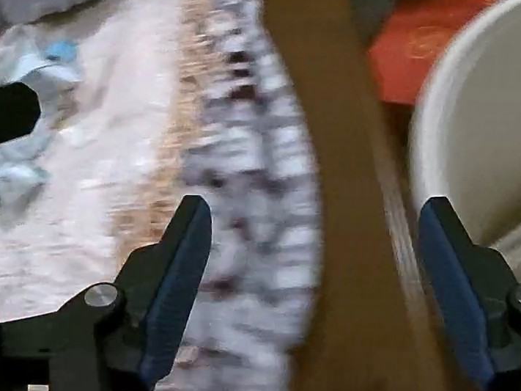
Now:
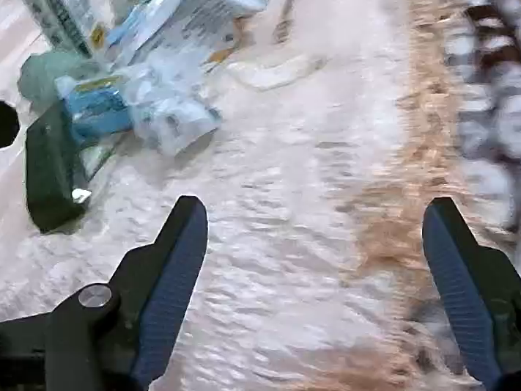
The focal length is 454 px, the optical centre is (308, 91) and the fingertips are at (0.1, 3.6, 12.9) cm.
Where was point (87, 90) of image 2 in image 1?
out of view
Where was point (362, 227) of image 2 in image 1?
[118, 246]
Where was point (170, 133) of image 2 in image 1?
[6, 190]
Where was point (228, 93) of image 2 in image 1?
[57, 153]
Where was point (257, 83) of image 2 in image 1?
[75, 143]
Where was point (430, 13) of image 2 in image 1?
[195, 66]
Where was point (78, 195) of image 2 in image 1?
out of view
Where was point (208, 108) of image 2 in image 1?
[34, 168]
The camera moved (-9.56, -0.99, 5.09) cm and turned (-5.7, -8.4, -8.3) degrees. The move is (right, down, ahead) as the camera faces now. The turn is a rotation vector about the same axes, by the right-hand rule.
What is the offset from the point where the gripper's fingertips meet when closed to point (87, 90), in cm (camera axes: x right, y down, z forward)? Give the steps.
Same point in image 1: out of view, so can't triangulate
Depth by eye ~ 26.3 cm
Right of the camera ~ -14.0 cm
Down from the camera ~ -0.1 cm
From the fingertips = (right, down, depth) - fingertips = (-14.0, -0.1, 26.3) - (0.1, 3.6, 12.9) = (-14.1, -3.7, 13.4) cm
Between the fingers? no
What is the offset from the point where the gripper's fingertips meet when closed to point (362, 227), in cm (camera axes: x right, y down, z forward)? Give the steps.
Same point in image 1: (118, 246)
Lens distortion: too large to triangulate
Depth by eye ~ 17.5 cm
Right of the camera ~ 2.2 cm
Down from the camera ~ 5.4 cm
From the fingertips = (right, down, depth) - fingertips = (2.2, 5.4, 17.5) - (0.1, 3.6, 12.9) = (2.1, 1.8, 4.6) cm
Between the fingers? no
